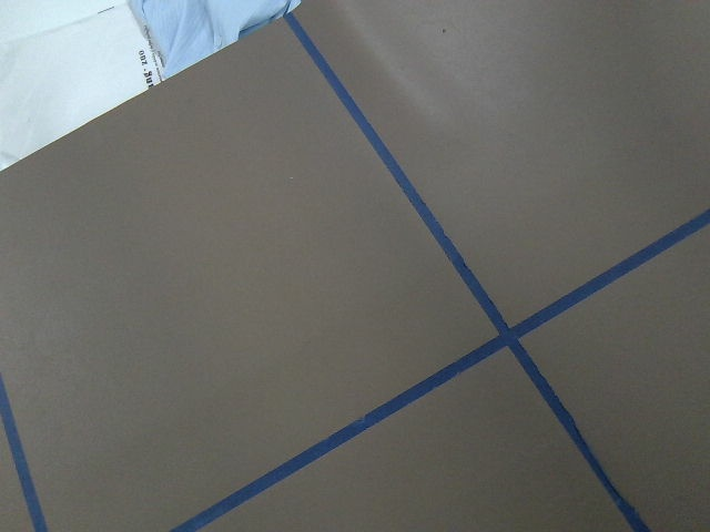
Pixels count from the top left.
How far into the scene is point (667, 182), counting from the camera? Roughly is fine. 17 inches
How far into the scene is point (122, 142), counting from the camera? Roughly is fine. 20 inches
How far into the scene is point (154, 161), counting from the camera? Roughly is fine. 20 inches
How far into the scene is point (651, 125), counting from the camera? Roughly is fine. 18 inches
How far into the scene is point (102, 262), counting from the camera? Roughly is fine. 19 inches
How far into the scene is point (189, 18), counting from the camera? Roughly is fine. 26 inches
